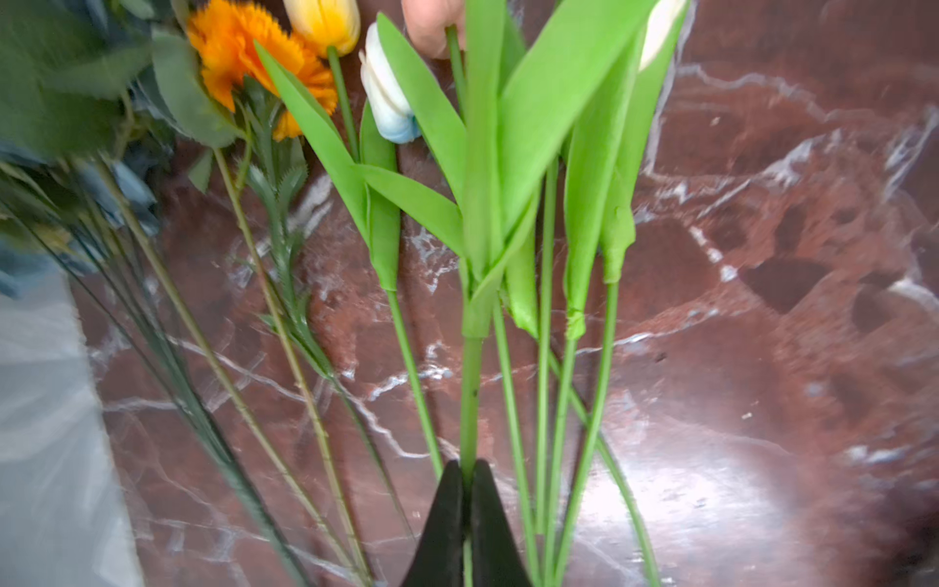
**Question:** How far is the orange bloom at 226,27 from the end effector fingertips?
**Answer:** Around 7.6 inches, I'd say.

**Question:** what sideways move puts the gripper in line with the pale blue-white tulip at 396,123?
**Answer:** 1.2 inches left, more or less.

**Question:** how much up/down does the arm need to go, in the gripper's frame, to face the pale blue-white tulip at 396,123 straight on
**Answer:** Go 3.3 inches up.

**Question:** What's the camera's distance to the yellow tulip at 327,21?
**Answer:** It's about 6.1 inches away.

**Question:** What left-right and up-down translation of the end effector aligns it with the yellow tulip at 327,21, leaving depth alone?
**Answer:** About 2.5 inches left and 4.9 inches up.

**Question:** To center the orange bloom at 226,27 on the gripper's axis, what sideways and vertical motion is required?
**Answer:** You'd move 4.0 inches left and 4.7 inches up.

